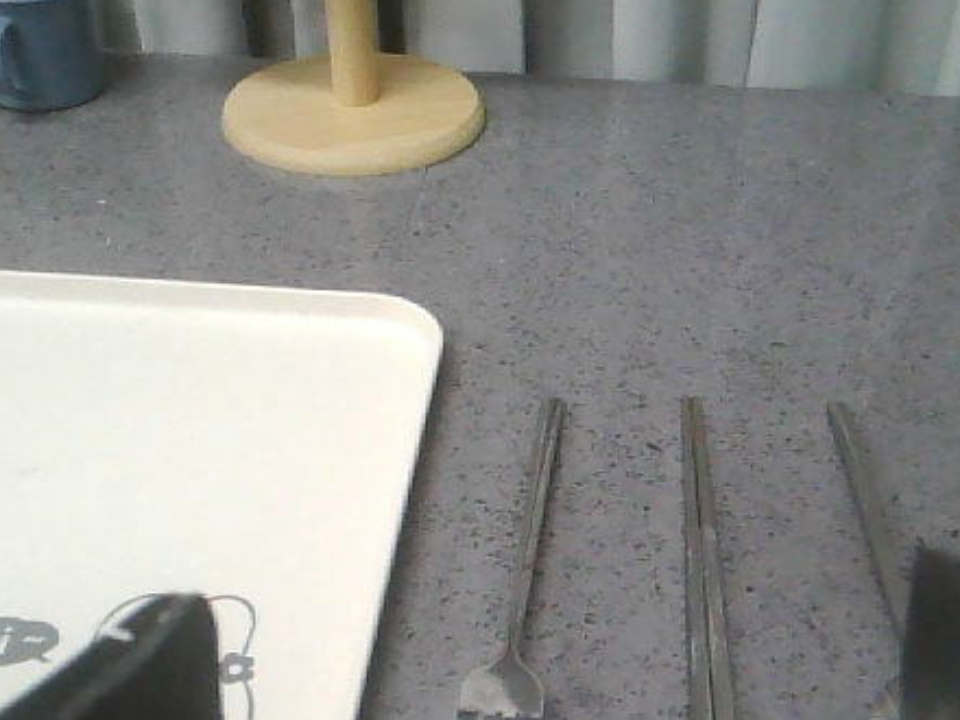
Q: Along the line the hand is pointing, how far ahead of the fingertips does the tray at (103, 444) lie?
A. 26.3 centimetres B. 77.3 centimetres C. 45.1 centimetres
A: A.
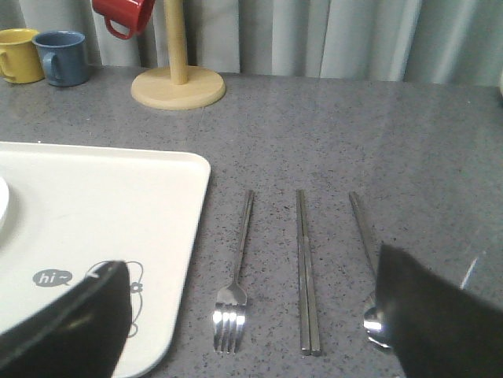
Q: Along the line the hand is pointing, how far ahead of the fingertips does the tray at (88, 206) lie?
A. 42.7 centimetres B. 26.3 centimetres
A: B.
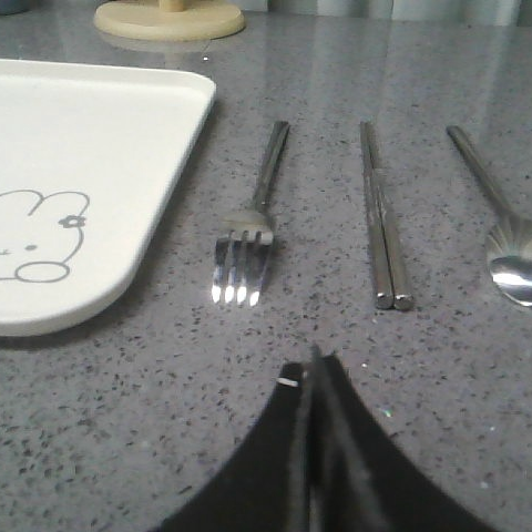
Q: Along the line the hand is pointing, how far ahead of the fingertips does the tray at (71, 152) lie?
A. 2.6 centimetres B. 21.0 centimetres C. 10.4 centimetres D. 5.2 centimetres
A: B.
